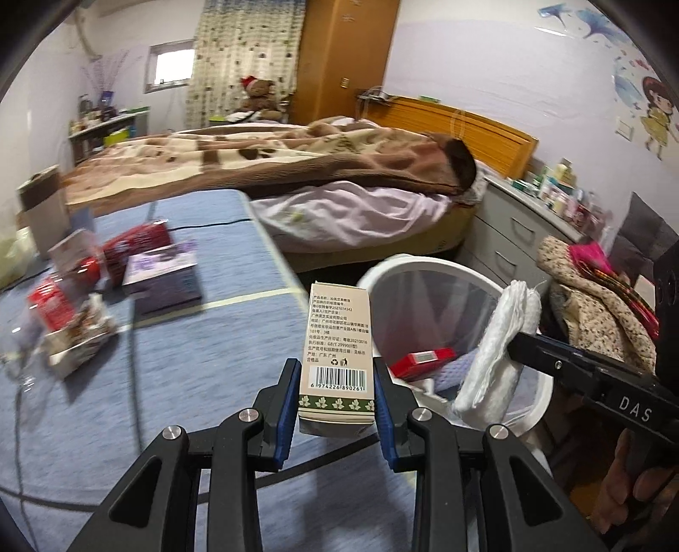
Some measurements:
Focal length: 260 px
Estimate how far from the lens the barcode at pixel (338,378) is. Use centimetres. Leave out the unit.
10.1
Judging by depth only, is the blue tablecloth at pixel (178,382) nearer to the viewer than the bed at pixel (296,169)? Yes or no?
Yes.
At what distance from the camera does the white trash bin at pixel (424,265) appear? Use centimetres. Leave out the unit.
32.0
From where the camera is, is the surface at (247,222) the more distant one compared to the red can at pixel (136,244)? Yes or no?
Yes.
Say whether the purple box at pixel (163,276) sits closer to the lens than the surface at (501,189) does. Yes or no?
Yes.
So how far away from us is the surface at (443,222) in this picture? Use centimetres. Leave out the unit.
80.3
